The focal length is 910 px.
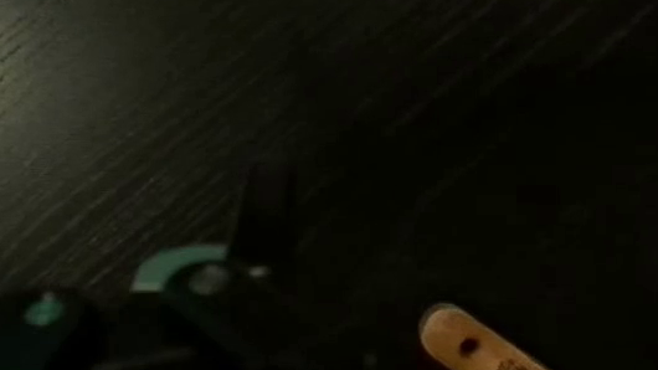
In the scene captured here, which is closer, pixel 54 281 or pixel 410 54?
pixel 410 54

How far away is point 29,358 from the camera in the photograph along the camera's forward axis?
10.3 centimetres

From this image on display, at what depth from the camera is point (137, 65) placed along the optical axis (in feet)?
1.182

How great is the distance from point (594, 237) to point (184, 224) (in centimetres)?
16.4

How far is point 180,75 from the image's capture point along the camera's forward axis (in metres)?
0.360

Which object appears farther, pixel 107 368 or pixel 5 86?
pixel 5 86

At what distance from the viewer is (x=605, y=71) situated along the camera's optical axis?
1.142 ft

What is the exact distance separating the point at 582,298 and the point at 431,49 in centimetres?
11.8

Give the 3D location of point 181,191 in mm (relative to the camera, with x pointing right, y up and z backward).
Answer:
(-59, -2, -370)

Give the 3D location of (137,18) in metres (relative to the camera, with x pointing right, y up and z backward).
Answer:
(-0.075, 0.066, -0.356)

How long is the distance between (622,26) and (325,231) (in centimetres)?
14.2

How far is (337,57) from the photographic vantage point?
0.354m

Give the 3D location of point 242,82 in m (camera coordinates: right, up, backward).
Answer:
(-0.034, 0.041, -0.359)

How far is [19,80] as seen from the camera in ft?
1.197

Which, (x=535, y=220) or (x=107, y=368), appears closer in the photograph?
(x=107, y=368)

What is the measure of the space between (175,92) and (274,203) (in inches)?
8.97

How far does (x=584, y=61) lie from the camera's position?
34.8cm

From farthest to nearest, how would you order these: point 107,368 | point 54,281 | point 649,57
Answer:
point 54,281 > point 649,57 > point 107,368

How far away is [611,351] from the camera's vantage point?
37.3 centimetres

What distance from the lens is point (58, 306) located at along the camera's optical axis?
11.2 cm

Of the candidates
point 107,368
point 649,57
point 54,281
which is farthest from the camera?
point 54,281

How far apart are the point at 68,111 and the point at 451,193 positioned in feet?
0.511

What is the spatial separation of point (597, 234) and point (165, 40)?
18.7 cm
